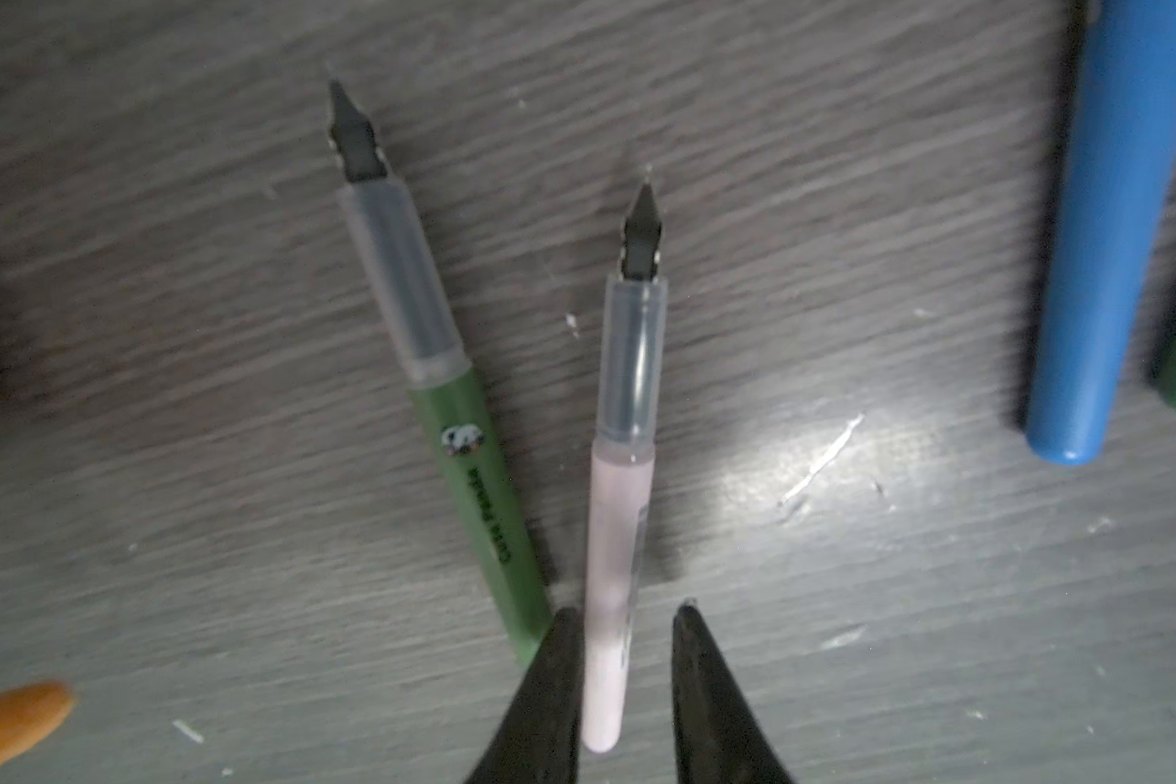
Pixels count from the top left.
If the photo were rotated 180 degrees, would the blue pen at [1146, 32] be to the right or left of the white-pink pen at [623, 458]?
left
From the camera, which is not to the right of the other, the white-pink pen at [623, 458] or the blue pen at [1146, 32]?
the white-pink pen
